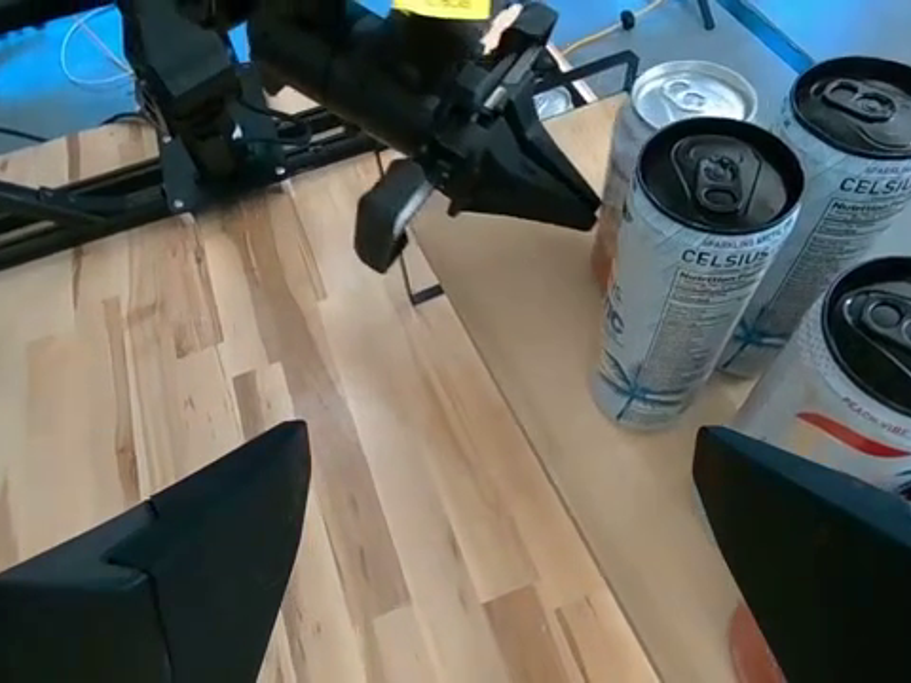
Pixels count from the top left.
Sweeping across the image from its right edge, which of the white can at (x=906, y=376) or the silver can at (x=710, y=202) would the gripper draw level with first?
the white can
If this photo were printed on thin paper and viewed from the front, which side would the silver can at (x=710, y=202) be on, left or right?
right
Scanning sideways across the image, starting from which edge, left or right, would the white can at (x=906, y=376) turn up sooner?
right
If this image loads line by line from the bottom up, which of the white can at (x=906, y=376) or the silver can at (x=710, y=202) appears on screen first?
the white can
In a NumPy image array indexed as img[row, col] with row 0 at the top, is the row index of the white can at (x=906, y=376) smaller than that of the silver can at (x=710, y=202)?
no
